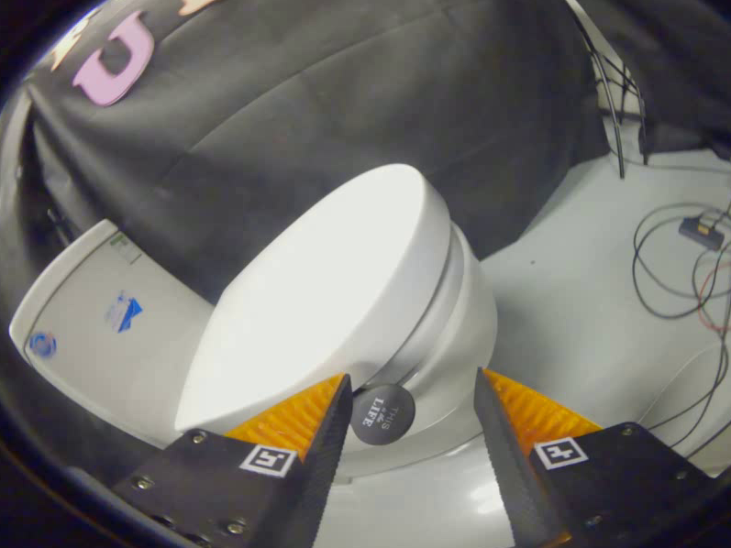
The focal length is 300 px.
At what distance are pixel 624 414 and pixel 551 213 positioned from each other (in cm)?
67.6

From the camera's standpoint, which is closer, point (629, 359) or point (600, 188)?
point (629, 359)

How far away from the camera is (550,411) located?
3.41 inches

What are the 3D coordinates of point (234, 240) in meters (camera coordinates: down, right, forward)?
(-0.100, -0.360, 0.761)

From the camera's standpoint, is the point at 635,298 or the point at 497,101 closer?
the point at 635,298

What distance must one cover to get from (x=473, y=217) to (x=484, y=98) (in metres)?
0.354

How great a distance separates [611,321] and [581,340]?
0.079 metres

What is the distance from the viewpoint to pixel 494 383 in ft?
0.384

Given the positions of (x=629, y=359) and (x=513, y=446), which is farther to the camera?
(x=629, y=359)

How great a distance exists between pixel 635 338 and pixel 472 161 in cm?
57.7

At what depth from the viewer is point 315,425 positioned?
0.312ft

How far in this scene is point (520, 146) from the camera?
605mm

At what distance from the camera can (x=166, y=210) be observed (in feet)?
2.251

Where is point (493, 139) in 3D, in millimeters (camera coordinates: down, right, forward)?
(-365, 291, 594)

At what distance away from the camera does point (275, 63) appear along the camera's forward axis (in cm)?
47.3

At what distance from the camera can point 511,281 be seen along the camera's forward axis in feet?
2.265

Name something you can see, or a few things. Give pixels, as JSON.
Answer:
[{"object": "small round dark sticker", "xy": [382, 414]}, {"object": "glossy white oval toilet lid", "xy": [331, 290]}]

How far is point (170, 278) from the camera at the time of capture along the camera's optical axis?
51.6cm
